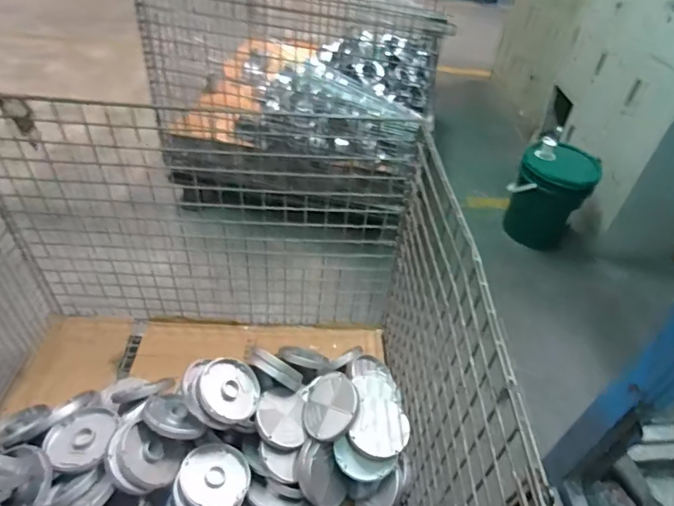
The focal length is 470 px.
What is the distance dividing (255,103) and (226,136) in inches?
6.72

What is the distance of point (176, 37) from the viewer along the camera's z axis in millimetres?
1691

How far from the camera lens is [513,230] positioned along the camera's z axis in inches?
81.64

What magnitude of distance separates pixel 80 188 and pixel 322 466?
826 mm

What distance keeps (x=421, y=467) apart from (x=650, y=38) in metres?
1.67

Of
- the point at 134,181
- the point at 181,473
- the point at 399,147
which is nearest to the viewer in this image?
the point at 181,473

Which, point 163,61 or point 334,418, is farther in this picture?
point 163,61

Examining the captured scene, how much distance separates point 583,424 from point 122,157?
38.88 inches

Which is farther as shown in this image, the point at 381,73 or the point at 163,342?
the point at 381,73

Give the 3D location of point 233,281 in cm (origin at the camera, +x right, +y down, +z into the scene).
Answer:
(-28.4, 7.9, 133.2)

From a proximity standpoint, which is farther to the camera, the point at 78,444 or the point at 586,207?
the point at 586,207

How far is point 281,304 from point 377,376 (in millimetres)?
373

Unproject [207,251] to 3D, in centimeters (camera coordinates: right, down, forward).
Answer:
(-33.5, -0.3, 125.0)

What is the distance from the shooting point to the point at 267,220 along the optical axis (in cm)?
118.5

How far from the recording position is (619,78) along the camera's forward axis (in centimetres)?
182.1

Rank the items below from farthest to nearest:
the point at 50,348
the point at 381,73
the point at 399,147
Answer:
the point at 381,73 > the point at 399,147 > the point at 50,348

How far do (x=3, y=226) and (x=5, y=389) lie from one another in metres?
0.41

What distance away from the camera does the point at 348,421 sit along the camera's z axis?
102.9cm

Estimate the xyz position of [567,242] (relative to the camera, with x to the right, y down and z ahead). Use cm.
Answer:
(98.5, -4.6, 198.5)

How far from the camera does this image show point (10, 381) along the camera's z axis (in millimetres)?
1228

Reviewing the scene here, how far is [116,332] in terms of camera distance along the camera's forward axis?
53.19 inches

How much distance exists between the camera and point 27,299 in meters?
1.27

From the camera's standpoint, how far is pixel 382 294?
1385 millimetres
